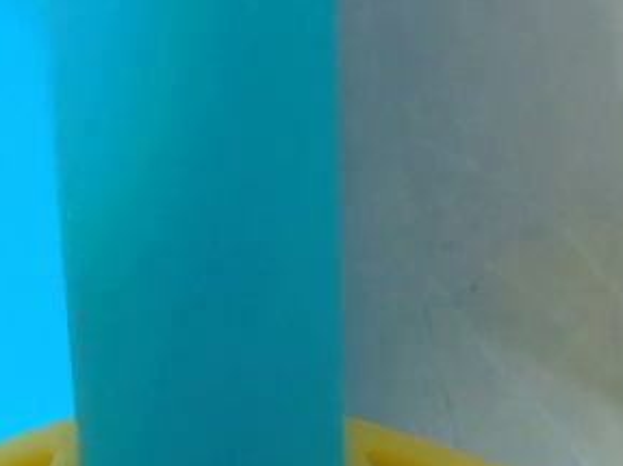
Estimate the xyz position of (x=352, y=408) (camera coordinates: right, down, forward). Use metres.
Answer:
(0.006, 0.025, 0.128)

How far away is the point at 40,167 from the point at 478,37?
80 millimetres

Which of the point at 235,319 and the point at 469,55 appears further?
the point at 469,55

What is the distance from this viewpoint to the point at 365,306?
12.2cm

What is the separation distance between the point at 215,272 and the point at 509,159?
5.6 centimetres

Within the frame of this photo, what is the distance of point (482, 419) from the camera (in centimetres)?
11.8

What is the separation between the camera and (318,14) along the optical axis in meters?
0.061

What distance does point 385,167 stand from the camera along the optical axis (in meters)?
0.114

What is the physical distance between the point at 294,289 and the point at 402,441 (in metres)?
0.029

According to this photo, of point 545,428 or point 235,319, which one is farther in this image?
point 545,428

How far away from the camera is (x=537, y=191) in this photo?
10.5cm

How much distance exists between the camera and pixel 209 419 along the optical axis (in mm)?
62

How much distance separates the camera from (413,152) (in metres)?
0.112

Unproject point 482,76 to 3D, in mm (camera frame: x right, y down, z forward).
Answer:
(20, -19, 104)

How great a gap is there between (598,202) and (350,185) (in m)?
0.031

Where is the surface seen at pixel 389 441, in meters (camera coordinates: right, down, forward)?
(0.007, 0.020, 0.086)

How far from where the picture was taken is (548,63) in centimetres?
10.0

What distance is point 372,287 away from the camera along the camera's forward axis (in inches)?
4.74

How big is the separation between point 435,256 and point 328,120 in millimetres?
55

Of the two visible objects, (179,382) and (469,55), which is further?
(469,55)
